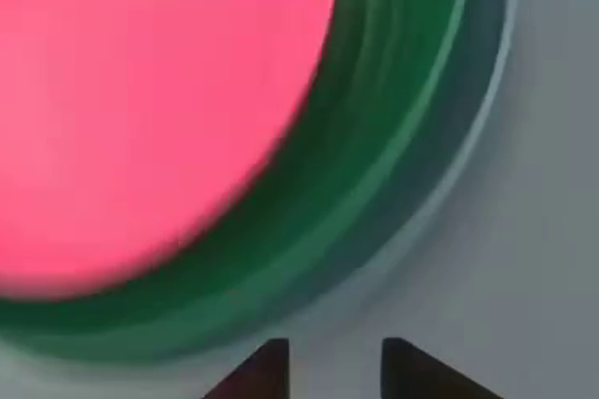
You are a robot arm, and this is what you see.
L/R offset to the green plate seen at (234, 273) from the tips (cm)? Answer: left: 2.6
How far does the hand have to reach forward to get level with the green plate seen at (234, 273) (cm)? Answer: 5.0
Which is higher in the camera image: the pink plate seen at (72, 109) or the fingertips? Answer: the pink plate seen at (72, 109)
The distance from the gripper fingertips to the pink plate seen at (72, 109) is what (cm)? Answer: 14.0
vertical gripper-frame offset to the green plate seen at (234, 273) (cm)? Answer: up: 0.4
